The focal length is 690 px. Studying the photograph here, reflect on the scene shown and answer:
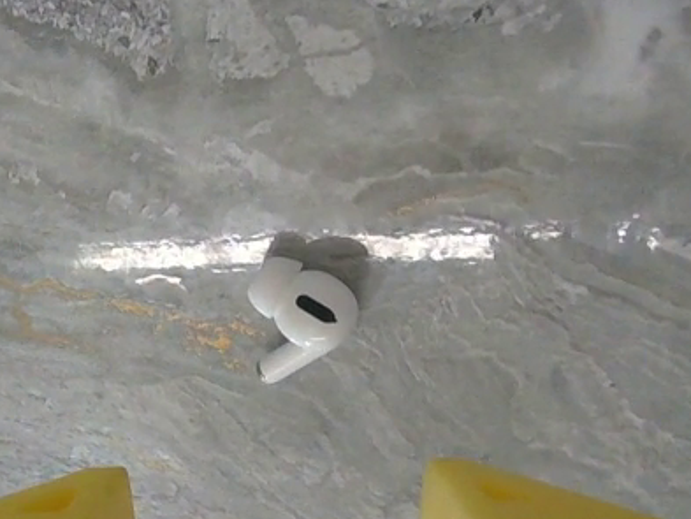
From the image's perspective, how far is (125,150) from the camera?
135 millimetres

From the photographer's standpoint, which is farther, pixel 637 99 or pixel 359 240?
pixel 359 240

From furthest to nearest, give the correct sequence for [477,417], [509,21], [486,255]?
[477,417], [486,255], [509,21]

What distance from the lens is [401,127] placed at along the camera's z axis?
124 millimetres

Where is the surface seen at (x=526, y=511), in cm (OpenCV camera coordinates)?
(1.9, 2.7, 7.7)

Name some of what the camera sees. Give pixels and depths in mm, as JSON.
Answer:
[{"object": "small white glossy plastic earbud", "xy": [303, 312], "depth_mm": 144}, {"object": "grey veined marble tabletop", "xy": [584, 25], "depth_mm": 112}]

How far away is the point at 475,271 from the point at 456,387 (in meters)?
0.030

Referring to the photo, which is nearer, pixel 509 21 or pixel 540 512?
pixel 540 512

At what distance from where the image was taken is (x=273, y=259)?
143 millimetres

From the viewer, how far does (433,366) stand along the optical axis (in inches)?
5.93

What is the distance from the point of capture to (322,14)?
4.57 inches

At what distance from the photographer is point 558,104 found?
119 mm

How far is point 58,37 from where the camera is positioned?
12.4cm

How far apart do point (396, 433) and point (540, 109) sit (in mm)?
81

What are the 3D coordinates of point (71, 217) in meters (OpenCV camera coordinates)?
(-0.060, -0.009, 0.145)

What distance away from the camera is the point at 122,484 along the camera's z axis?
0.085 m

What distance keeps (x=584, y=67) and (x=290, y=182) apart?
55 mm
